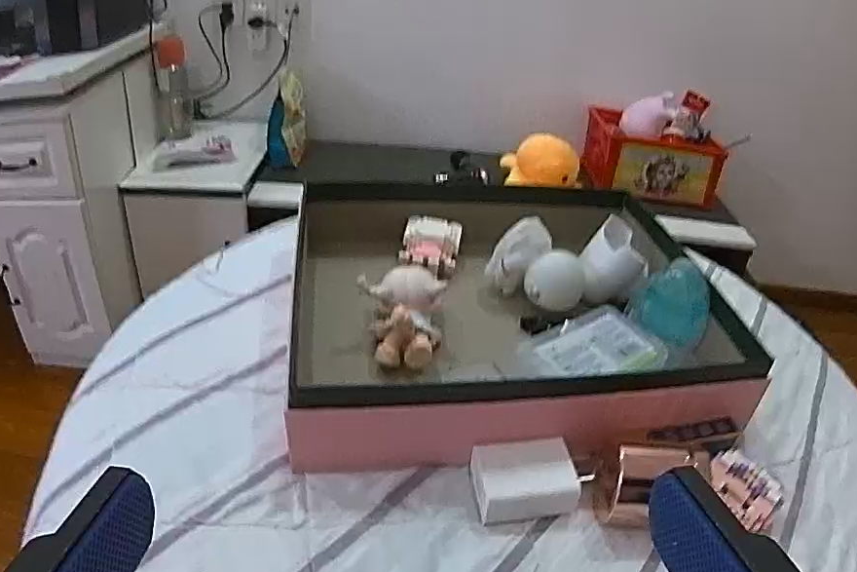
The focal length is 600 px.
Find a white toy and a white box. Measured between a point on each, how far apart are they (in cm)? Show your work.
White toy: at (553, 284), depth ≈ 40.5 cm
White box: at (520, 481), depth ≈ 28.4 cm
Gap across the image ≈ 11.1 cm
Depth gap = 40.5 - 28.4 = 12.1 cm
Straight-line distance = sqrt(gap across the image^2 + depth gap^2) = sqrt(11.1^2 + 12.1^2) = 16.4 cm
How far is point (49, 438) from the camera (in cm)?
116.0
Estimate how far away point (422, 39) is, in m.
1.391
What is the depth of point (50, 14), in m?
1.030
